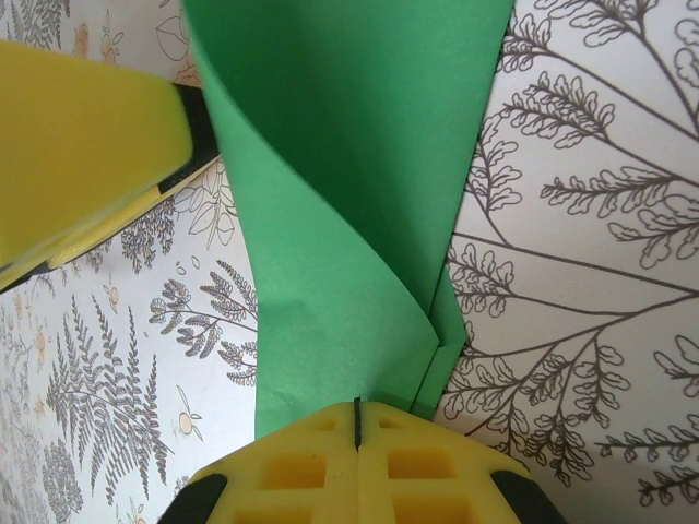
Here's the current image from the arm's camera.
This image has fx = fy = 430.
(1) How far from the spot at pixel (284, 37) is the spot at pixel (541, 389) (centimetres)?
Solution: 8.6 cm
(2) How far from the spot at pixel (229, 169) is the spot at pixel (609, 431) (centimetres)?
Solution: 9.1 cm
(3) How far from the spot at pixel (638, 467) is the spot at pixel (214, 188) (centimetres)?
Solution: 12.4 cm
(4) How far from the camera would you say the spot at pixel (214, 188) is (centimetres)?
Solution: 13.4 cm
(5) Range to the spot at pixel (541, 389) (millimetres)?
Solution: 72 mm
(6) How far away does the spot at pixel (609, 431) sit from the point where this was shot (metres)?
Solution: 0.065 m
